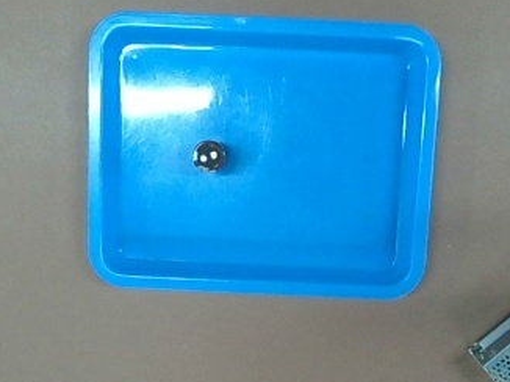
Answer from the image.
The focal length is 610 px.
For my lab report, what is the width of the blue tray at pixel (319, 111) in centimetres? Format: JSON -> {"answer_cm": 33.1}
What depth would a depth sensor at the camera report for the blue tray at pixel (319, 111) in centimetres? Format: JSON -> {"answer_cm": 60.6}
